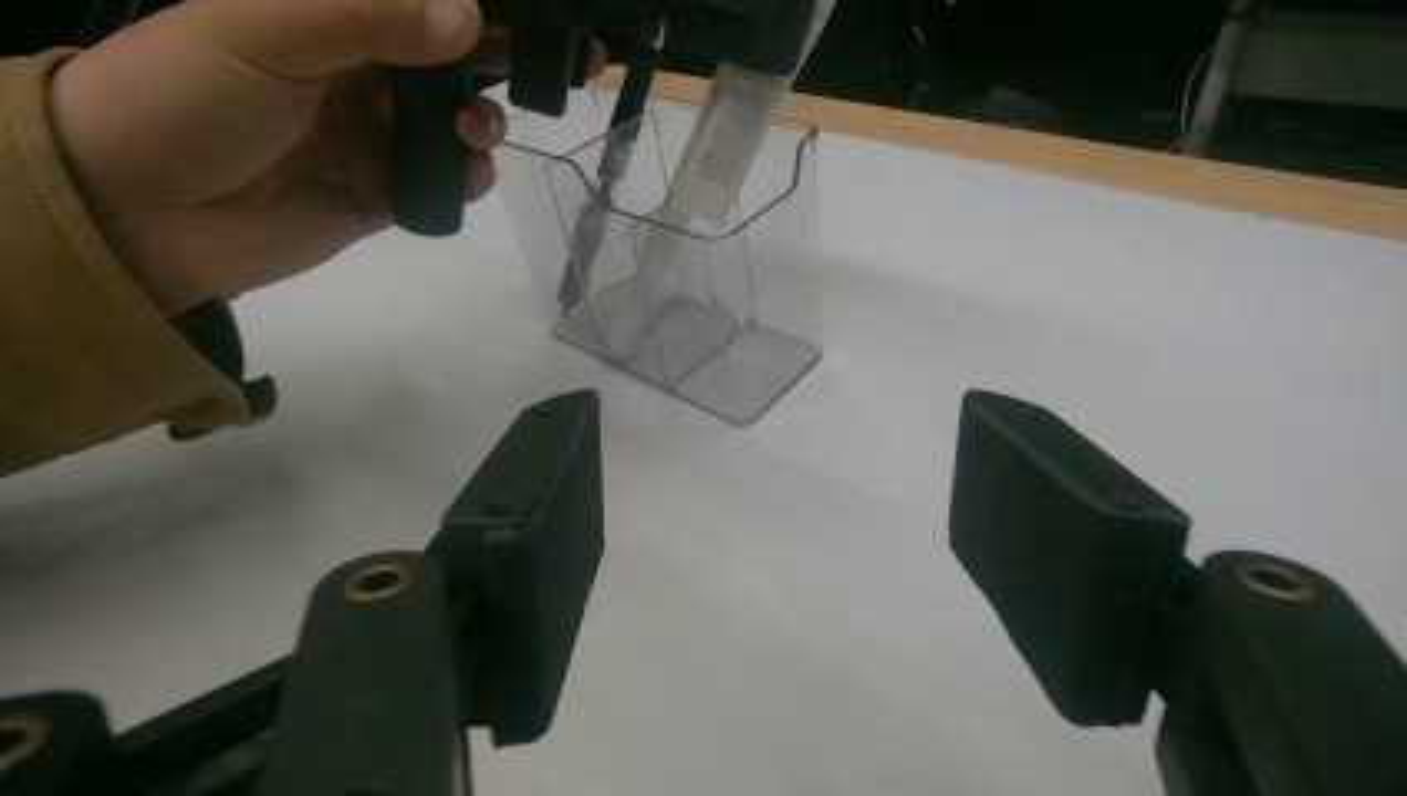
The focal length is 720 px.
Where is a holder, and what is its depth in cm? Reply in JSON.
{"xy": [681, 296], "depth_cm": 26.2}
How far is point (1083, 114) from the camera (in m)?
1.850
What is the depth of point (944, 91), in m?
2.116
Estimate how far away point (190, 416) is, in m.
0.259
